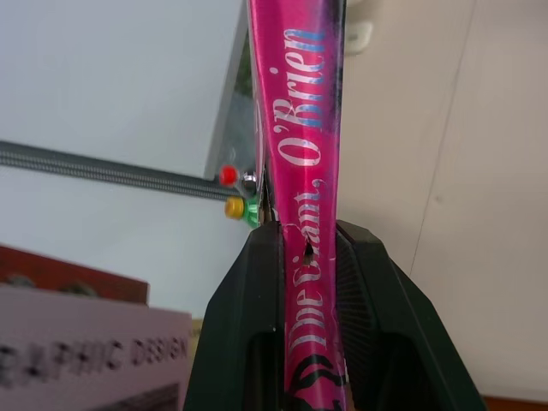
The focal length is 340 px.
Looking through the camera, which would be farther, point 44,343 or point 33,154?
point 33,154

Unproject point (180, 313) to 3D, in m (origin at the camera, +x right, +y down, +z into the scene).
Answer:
(-0.063, 0.073, 0.229)

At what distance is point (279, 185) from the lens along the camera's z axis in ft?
0.296

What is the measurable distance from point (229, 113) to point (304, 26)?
736 millimetres

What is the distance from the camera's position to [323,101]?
0.300 feet

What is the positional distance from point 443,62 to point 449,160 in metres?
0.120

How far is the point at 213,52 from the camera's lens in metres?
0.748

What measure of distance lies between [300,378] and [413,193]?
1.215ft

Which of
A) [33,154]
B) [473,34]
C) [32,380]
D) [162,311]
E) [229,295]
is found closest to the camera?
[229,295]

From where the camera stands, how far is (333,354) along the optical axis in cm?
7.7

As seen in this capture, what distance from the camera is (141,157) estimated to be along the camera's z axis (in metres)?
0.735

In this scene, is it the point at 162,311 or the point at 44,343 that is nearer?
the point at 44,343

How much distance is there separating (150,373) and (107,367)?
3.5 cm

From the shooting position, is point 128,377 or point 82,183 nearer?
point 128,377

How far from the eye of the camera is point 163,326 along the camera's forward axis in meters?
0.206

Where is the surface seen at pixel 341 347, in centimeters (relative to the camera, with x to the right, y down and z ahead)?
(1.6, 3.2, 7.8)

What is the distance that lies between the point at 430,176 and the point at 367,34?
251 mm

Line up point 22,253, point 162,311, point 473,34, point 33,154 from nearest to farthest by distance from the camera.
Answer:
1. point 22,253
2. point 162,311
3. point 473,34
4. point 33,154

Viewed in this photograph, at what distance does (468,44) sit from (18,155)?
767 millimetres

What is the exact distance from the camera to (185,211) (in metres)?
0.796

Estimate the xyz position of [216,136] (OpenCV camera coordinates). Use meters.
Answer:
(-0.135, -0.166, 0.795)

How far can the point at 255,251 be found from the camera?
0.075 m

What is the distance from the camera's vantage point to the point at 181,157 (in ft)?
2.526
